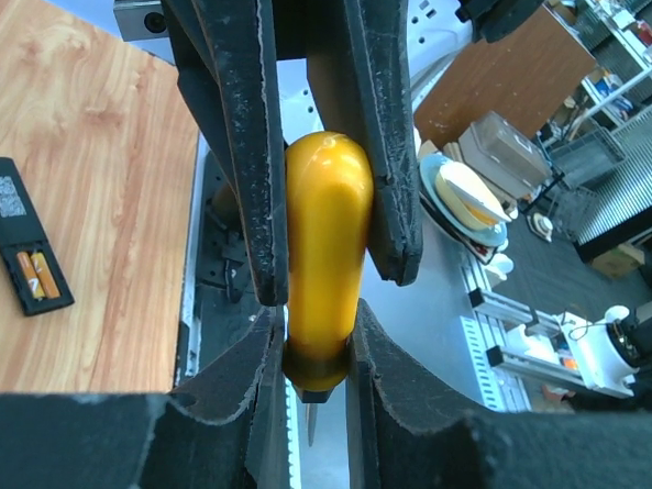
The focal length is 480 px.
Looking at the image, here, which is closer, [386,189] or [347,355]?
[386,189]

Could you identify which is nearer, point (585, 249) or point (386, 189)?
point (386, 189)

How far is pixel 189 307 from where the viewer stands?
0.477 meters

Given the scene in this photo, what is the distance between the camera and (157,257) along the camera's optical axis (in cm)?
48.6

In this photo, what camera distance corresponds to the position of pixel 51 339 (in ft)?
1.247

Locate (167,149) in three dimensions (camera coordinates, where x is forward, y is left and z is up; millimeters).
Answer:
(576, 193, 115)

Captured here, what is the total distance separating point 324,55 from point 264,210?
4.6cm

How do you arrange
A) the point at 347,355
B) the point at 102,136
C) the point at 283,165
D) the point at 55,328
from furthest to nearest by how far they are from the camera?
the point at 102,136 → the point at 55,328 → the point at 347,355 → the point at 283,165

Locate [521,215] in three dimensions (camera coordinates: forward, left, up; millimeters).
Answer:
(3715, -1526, 223)

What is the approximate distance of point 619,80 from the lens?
4.069 metres

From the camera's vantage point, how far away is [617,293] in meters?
4.163

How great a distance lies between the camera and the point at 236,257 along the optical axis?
535 mm

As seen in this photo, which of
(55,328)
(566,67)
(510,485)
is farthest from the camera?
(566,67)

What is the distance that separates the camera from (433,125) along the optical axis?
102.13 inches

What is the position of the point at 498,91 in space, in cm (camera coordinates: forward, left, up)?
(248.6, -90.0, 79.8)

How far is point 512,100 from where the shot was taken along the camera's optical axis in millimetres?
2529

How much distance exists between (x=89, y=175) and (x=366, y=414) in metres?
0.485

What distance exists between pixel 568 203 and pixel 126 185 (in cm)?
438.3

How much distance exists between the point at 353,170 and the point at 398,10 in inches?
1.10

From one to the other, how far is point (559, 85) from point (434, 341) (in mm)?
2343

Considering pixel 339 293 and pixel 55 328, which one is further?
pixel 55 328

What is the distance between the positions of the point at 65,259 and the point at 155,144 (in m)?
0.200

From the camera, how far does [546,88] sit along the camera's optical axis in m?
2.527
